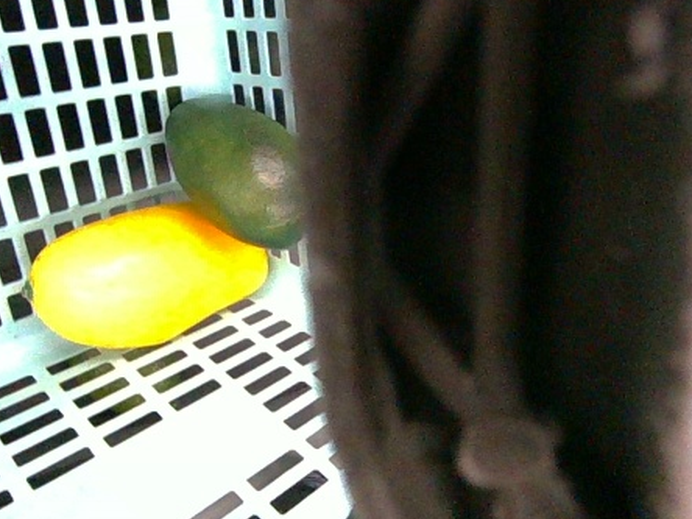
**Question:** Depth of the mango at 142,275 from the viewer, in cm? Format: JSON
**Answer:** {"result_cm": 28.2}

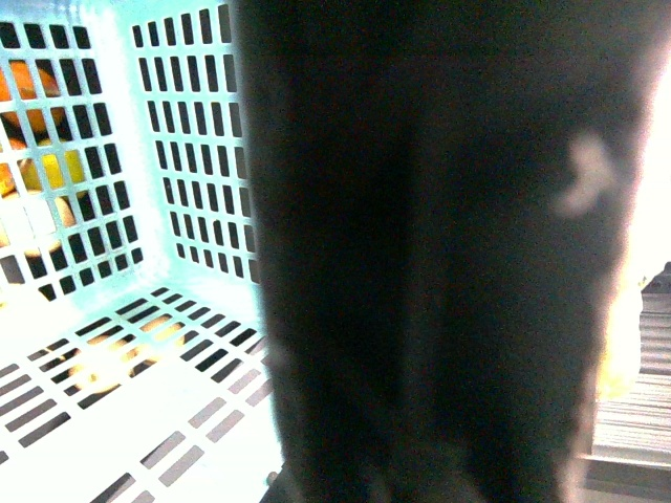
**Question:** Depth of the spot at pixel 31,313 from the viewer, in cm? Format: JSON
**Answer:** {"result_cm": 28.3}

